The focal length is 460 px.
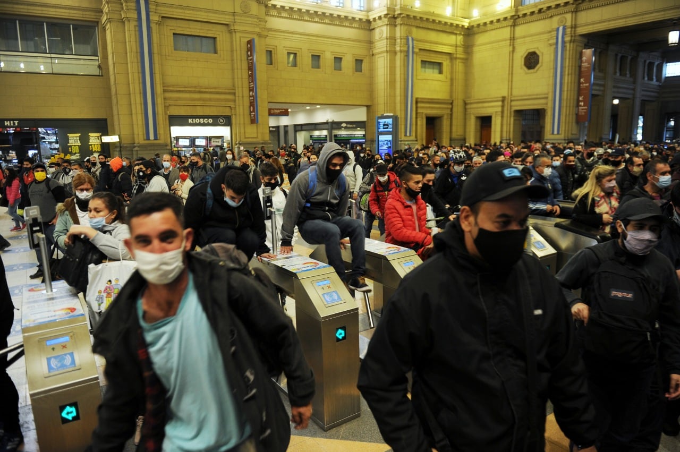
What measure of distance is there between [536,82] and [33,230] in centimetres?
2653

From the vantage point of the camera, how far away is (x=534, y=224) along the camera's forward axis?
603cm

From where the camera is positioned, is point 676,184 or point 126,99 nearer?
point 676,184

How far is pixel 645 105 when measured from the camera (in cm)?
3381

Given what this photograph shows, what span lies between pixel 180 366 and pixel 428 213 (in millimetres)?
4949

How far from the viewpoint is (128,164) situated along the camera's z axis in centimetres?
1363

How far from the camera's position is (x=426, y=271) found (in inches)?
66.2

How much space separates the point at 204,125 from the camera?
2159 cm

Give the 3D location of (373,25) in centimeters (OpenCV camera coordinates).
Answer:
(189, -1138, 2612)

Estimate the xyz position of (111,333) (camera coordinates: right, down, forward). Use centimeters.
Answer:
(-86, 40, 172)

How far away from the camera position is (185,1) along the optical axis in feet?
66.2

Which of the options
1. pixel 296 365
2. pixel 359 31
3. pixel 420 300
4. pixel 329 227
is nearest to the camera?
pixel 420 300

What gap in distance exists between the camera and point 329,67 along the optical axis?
25.4m

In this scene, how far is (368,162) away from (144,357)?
14.3 metres

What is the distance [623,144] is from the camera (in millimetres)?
21062

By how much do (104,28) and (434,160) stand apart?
16894 millimetres

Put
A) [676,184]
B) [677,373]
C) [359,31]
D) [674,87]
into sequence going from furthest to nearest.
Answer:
[674,87]
[359,31]
[676,184]
[677,373]

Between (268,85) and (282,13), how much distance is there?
145 inches

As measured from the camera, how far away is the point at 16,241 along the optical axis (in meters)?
10.9

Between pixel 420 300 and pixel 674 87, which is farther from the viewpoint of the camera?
pixel 674 87

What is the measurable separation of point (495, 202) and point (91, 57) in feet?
75.3

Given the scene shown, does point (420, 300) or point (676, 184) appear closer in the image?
point (420, 300)

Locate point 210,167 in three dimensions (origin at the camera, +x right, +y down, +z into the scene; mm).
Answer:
(-3676, -1661, 13062)
